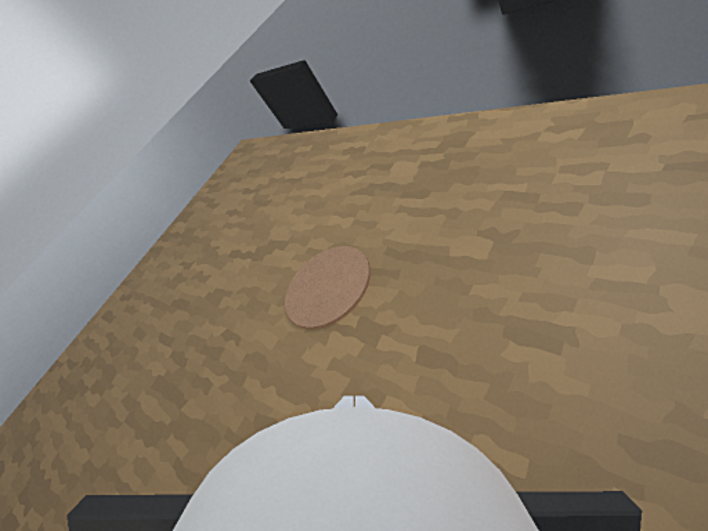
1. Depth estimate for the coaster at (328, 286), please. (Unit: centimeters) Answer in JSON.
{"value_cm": 40.4}
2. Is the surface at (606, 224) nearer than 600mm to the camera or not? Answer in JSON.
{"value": true}
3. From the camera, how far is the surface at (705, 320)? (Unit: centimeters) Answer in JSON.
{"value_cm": 23.7}
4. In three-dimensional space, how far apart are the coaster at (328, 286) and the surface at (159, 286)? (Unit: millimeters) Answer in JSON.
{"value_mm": 303}
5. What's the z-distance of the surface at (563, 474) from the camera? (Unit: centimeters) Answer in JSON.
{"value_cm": 22.6}
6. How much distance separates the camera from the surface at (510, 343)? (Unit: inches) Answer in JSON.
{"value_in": 11.2}
